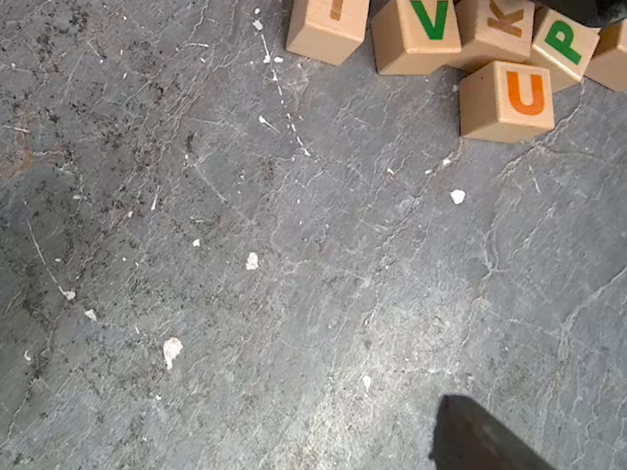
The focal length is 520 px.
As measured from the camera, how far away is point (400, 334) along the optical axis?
10.84 inches

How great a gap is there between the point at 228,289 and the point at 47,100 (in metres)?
0.119

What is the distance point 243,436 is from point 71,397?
0.076 metres

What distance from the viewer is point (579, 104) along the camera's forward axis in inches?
12.92

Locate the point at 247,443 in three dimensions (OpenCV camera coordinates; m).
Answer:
(-0.032, 0.083, 0.244)

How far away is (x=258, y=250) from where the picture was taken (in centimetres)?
25.3

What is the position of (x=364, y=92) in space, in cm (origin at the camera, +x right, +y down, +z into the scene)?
(2.5, -7.1, 28.1)

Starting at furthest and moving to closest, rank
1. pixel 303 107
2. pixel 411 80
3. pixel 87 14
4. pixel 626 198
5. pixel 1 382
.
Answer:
pixel 626 198, pixel 411 80, pixel 303 107, pixel 87 14, pixel 1 382

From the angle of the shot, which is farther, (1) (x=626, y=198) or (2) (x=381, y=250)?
(1) (x=626, y=198)

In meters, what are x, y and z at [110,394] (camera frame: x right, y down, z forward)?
(-0.088, 0.064, 0.223)

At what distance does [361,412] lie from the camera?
0.265 m

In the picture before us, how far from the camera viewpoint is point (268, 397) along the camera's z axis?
24.9 cm

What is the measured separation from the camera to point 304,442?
0.254m

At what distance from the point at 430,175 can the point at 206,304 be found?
13.1 centimetres

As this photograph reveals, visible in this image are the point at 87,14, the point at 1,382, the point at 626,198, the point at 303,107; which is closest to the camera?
the point at 1,382

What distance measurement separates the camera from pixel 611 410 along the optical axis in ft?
1.023

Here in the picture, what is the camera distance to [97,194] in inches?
8.91

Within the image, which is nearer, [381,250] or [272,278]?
[272,278]

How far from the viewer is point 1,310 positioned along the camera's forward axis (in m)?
0.208

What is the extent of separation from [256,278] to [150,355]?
58 mm

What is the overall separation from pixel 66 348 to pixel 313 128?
152 mm

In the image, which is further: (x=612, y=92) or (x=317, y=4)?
(x=612, y=92)

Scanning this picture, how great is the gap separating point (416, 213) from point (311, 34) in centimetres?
10.0
